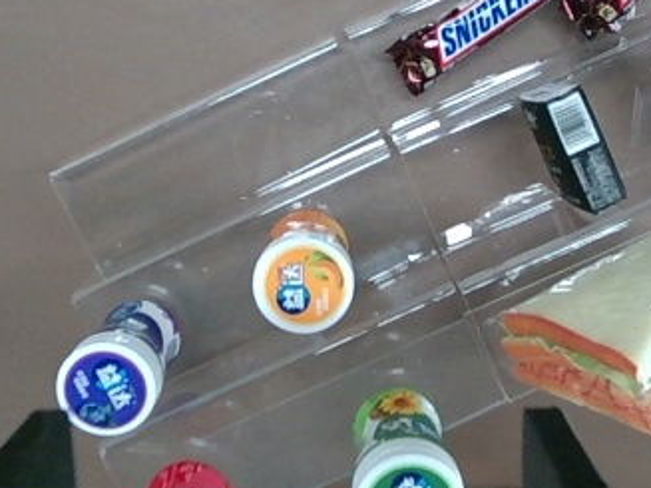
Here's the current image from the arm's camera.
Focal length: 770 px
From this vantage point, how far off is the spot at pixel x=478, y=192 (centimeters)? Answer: 57.9cm.
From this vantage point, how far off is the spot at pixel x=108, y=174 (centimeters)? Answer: 58.4cm.
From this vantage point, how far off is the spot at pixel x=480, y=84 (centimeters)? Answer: 56.0cm.
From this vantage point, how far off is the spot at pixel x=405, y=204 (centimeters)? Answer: 58.1cm.
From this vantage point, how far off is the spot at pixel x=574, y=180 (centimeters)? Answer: 44.2cm.
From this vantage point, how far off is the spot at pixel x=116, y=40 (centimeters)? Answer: 56.2cm.
